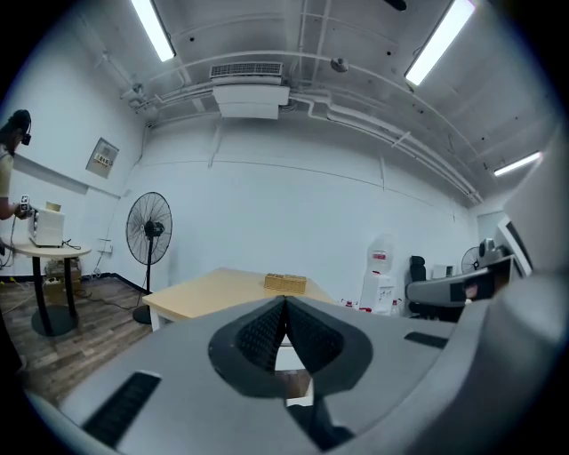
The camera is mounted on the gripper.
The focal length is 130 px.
What distance separates the point at (278,120) from the point at (205,131)? (Unit: feet)

4.2

i need the depth for the point at (371,209)
(Unit: feet)

5.7

Please determine how far apart the point at (188,224) and the point at (201,212) are. (Unit: feet)

0.8

Could you estimate how far the point at (188,224) is from the camera? (Unit: feet)

5.4

What's the z-distance of the point at (377,176) from the camera? (Unit: feet)

6.0

